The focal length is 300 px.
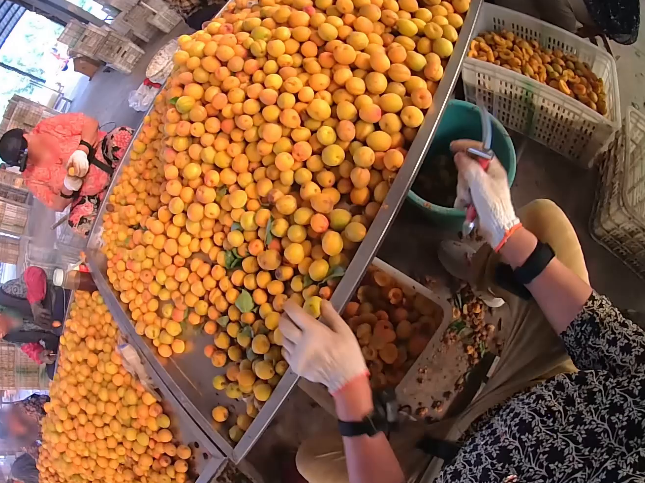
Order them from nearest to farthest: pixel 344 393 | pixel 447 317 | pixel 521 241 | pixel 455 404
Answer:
pixel 521 241 < pixel 344 393 < pixel 447 317 < pixel 455 404

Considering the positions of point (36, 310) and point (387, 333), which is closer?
point (387, 333)

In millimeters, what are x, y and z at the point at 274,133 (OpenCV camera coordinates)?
(-89, -213, 559)

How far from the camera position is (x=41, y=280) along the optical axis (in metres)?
0.947

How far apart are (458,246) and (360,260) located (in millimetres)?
434

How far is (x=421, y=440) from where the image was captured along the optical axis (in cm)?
44.8

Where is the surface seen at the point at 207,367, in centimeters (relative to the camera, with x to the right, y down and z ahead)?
(-26.5, 29.5, 62.4)

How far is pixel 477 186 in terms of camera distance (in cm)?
34.6

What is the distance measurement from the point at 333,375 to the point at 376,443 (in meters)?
0.115

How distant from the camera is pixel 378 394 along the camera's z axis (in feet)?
1.276

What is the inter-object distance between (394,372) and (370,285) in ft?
0.666

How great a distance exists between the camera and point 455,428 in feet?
1.294

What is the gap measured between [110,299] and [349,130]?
0.816m

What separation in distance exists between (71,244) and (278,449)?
1.937 meters

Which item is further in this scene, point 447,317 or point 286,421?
point 286,421

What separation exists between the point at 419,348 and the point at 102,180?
143.2 centimetres

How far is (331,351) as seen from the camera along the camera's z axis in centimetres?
38.7

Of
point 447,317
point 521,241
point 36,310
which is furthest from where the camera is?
point 36,310

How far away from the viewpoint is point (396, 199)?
0.483m

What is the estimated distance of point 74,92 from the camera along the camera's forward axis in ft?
11.411

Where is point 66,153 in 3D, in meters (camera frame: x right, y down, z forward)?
(-1.113, -0.439, 0.946)

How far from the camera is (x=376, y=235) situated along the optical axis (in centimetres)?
48.5
